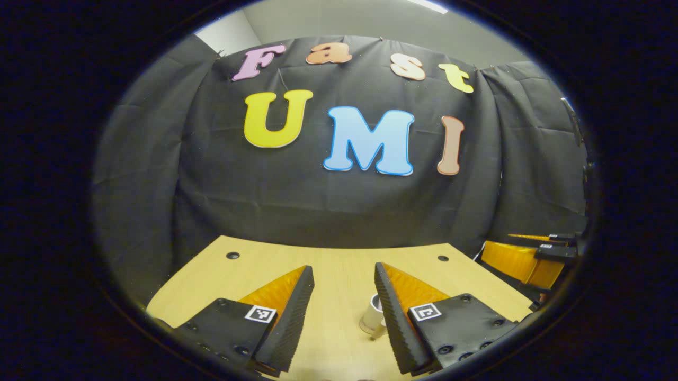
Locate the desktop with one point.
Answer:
[339, 286]

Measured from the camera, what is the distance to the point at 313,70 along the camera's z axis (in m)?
0.535

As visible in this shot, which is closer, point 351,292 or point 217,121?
point 351,292

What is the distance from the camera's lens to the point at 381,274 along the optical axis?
0.375 feet

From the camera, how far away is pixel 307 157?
0.612 metres

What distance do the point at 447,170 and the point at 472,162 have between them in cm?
18.1

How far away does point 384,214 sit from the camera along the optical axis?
65.8cm

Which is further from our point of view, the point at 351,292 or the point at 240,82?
the point at 240,82

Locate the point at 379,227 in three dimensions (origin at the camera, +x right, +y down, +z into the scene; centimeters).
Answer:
(16.2, 14.8, 66.5)

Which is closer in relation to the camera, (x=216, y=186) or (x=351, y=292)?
(x=351, y=292)

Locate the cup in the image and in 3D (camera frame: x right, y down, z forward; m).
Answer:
(371, 313), at (0.061, 0.256, 0.245)

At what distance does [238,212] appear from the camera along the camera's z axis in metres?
0.627

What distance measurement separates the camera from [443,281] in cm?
39.2

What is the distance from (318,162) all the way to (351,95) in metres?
0.340

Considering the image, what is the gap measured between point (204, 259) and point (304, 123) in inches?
26.51

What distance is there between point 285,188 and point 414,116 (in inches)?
24.54

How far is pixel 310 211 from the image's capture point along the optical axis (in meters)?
0.643

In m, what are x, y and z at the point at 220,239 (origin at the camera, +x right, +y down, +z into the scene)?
(-0.501, 0.214, 0.562)

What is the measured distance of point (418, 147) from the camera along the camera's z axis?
61.5 cm
